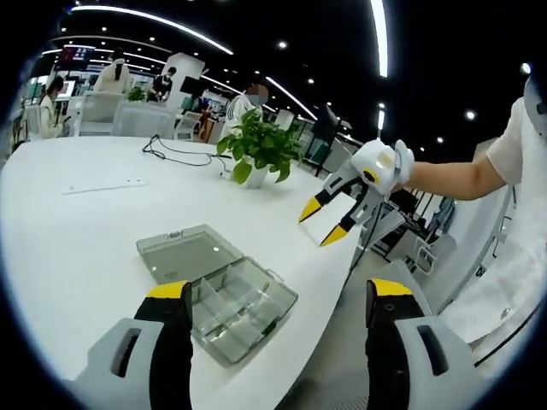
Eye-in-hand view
- Can you tell how far the box at 218,287 is from the camera?
- About 26 cm
- How far back from the lens is the point at 412,227?
- About 227 cm
- depth of the point at 255,81
- About 456 cm
- Could you figure out which of the point at 155,102 and the point at 133,224 is farther away?
- The point at 155,102
- Camera-wise, the point at 135,132 or the point at 371,265, which is closer?
- The point at 135,132
